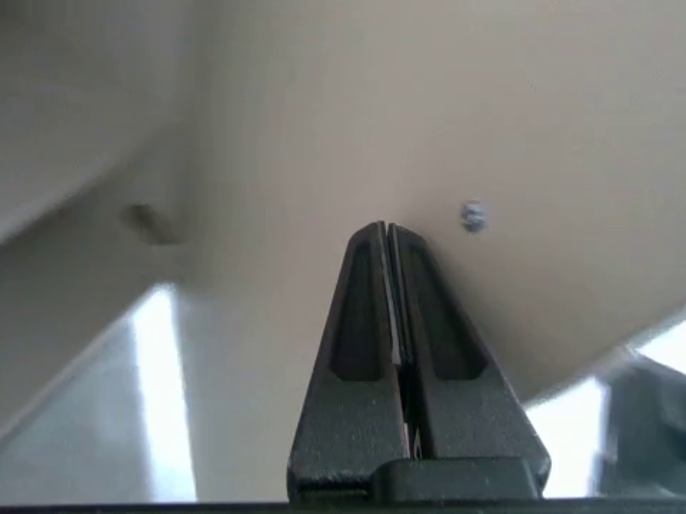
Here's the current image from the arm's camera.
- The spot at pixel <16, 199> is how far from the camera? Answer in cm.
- 32.0cm
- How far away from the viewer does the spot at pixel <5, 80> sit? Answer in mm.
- 371mm
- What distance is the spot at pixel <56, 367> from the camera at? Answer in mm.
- 500mm
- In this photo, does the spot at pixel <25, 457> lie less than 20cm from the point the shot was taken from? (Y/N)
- N
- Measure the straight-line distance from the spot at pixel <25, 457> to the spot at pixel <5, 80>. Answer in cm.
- 42.5cm
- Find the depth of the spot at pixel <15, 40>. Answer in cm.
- 39.6cm
